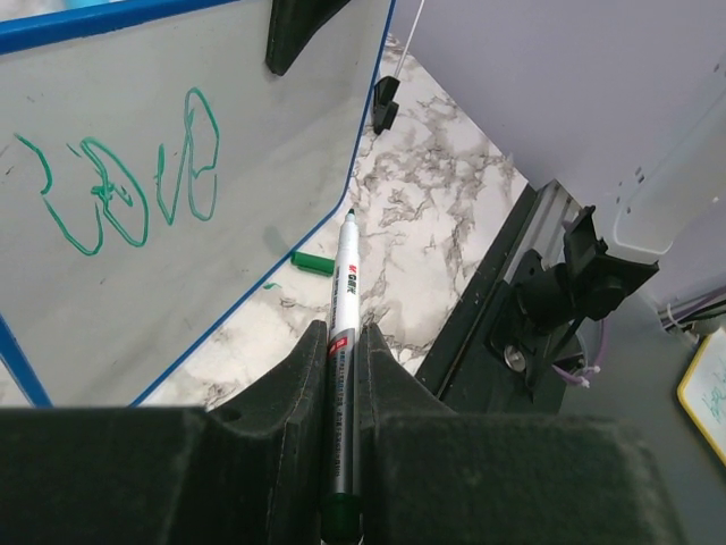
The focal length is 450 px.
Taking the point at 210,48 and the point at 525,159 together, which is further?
the point at 525,159

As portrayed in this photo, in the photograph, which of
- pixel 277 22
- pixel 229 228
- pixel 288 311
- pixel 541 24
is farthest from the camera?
pixel 541 24

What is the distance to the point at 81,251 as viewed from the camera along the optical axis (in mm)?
167

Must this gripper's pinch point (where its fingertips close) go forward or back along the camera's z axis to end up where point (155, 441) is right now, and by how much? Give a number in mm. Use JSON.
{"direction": "back", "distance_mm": 116}

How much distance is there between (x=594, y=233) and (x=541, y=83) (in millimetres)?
356

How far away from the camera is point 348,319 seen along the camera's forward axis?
0.453 ft

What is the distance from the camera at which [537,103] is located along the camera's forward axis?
2.240ft

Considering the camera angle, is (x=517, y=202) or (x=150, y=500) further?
(x=517, y=202)

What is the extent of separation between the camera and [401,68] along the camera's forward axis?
58.8cm

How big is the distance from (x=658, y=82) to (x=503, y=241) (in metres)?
0.307

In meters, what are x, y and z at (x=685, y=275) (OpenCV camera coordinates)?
(0.505, -0.004, 0.693)

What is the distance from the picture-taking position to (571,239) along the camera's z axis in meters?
0.452

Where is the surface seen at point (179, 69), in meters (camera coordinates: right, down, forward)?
(-0.071, -0.079, 0.167)

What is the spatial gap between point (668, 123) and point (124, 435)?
76.9cm

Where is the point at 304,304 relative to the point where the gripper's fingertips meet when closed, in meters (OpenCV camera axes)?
(-0.044, 0.003, 0.214)

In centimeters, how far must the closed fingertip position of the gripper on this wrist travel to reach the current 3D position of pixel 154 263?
12.0

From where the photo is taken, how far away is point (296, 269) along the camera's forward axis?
14.77 inches

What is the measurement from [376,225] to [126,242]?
29.2 centimetres

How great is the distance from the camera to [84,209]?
0.159m

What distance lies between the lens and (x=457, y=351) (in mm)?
445

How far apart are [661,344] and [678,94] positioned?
0.367 m

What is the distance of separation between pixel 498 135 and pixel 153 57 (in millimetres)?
671

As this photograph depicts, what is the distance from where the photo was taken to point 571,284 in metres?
0.444

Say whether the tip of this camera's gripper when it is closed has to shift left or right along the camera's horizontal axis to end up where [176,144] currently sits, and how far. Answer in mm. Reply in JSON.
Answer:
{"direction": "left", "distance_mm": 73}

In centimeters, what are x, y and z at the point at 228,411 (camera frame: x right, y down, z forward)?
(-2.3, 2.2, 7.4)

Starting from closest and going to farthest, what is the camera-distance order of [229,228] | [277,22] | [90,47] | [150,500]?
[150,500], [90,47], [277,22], [229,228]
